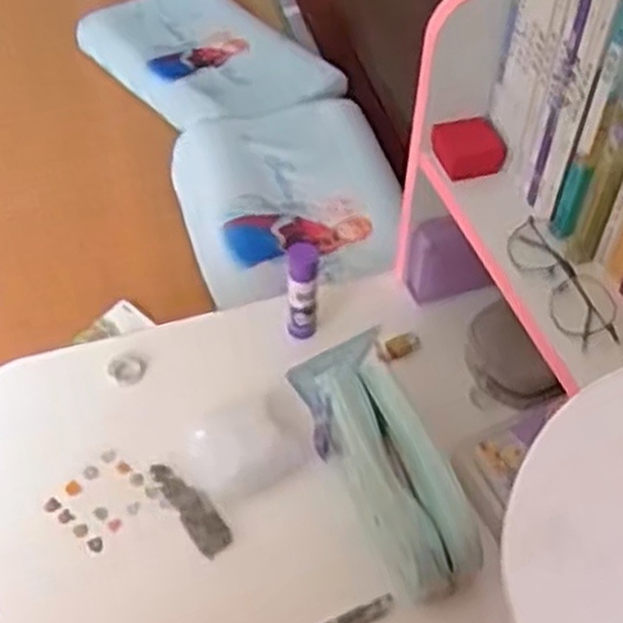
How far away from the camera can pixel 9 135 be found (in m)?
1.537

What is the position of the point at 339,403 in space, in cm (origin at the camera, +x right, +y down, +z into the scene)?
(2.6, 8.4, 84.0)

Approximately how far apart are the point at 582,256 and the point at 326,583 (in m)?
0.345

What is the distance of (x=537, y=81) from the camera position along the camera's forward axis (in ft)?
2.452

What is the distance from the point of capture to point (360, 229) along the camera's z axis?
3.875ft

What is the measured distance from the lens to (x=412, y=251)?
3.028 feet

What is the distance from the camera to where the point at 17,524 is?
79.9 centimetres

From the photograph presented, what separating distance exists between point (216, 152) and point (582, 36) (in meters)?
0.763

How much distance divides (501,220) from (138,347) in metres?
0.390

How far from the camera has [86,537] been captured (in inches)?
31.29

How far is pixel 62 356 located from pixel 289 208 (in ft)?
1.339

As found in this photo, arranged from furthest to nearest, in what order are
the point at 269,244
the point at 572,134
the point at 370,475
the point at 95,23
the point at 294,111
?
the point at 95,23 → the point at 294,111 → the point at 269,244 → the point at 370,475 → the point at 572,134

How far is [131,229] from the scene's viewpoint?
1560mm

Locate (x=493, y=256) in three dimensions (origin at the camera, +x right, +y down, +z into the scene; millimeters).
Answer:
(191, -58, 944)

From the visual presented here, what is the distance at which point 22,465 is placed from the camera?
0.828 m

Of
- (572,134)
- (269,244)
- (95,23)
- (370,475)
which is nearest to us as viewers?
(572,134)

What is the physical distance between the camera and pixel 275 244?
1185 mm

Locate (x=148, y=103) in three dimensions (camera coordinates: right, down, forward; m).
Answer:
(-0.262, -0.336, 1.472)

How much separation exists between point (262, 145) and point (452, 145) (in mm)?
572

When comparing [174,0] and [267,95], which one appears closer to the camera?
[267,95]

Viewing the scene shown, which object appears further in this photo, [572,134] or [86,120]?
[86,120]

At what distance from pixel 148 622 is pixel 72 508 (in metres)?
0.122

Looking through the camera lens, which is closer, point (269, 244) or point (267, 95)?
point (269, 244)
